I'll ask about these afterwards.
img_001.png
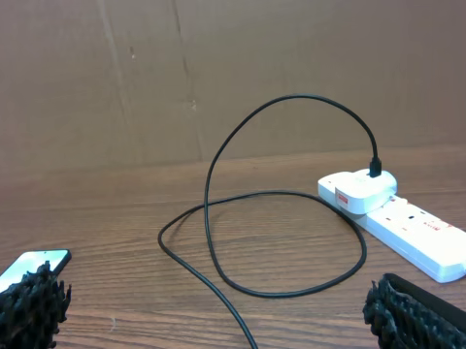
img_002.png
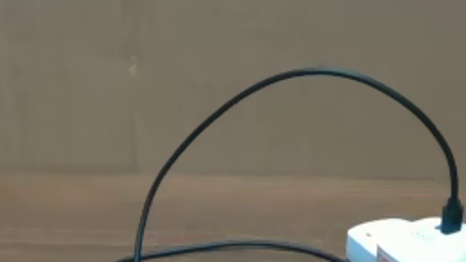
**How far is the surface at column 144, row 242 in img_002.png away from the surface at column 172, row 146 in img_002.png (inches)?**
The distance separating the surface at column 144, row 242 in img_002.png and the surface at column 172, row 146 in img_002.png is roughly 6.2 inches.

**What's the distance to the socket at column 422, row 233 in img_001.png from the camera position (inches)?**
The socket at column 422, row 233 in img_001.png appears at a camera distance of 13.2 inches.

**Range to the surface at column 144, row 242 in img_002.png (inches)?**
The camera sees the surface at column 144, row 242 in img_002.png at a depth of 19.8 inches.

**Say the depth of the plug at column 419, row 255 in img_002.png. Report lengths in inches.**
In camera coordinates, the plug at column 419, row 255 in img_002.png has a depth of 14.9 inches.

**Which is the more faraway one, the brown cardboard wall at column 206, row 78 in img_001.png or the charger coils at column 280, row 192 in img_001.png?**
Looking at the brown cardboard wall at column 206, row 78 in img_001.png and the charger coils at column 280, row 192 in img_001.png, the one further back is the brown cardboard wall.

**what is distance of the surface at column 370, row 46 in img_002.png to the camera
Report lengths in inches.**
The depth of the surface at column 370, row 46 in img_002.png is 23.1 inches.

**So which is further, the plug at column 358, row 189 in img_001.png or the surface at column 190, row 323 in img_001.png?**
In terms of distance to the camera, between the plug at column 358, row 189 in img_001.png and the surface at column 190, row 323 in img_001.png the larger belongs to the plug at column 358, row 189 in img_001.png.

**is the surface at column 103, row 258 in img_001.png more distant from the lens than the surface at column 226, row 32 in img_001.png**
no

